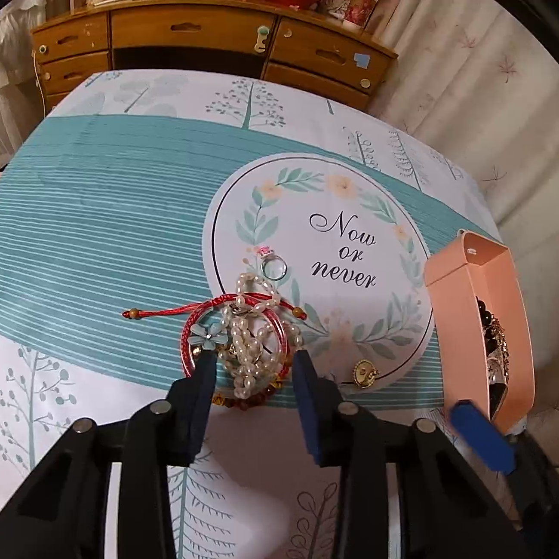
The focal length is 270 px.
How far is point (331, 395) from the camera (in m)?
0.085
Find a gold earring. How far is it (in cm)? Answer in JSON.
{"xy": [364, 373], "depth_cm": 15.1}
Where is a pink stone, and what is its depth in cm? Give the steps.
Location: (273, 265)
Opposite edges: (261, 258), (284, 276)
Size in pixels = √((284 - 261)² + (276 - 258)²) = 29 px
Real size ≈ 1.9 cm
Distance = focal length × real size / size in pixels = 270 × 1.9 / 29 = 17.7 cm
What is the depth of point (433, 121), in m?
0.361
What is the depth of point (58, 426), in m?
0.109
